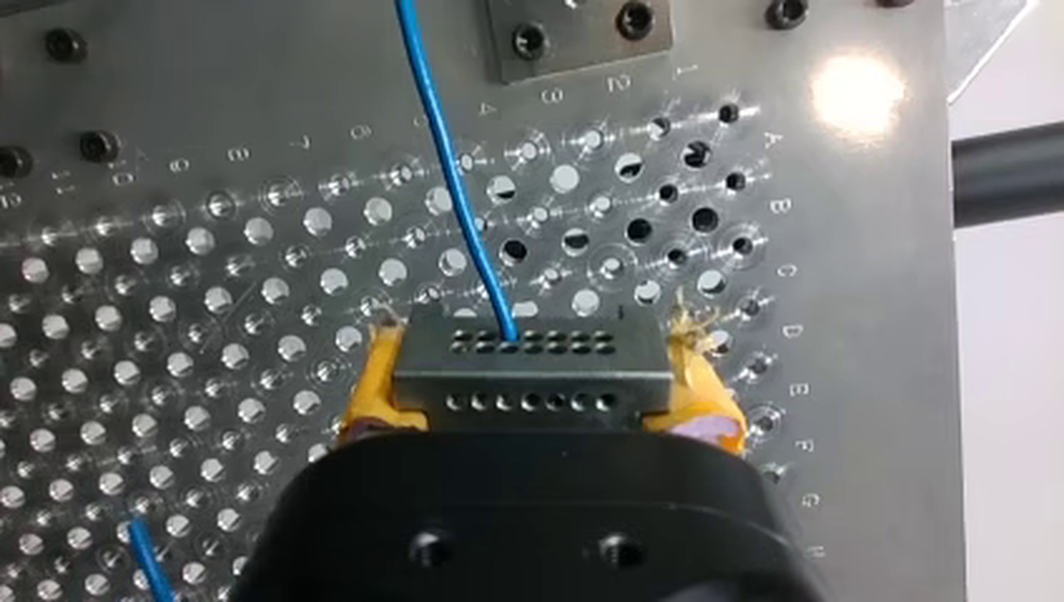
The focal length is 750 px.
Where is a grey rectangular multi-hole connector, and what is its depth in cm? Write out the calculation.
Location: (580, 374)
Edges: (395, 369), (668, 369)
Span in the image = 668 - 395 = 273 px
True span ≈ 4.1 cm
Distance = focal length × true span / span in the image = 750 × 4.1 / 273 = 11.3 cm
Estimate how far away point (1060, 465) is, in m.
0.28
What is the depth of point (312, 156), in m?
0.24
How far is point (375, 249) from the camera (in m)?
0.24
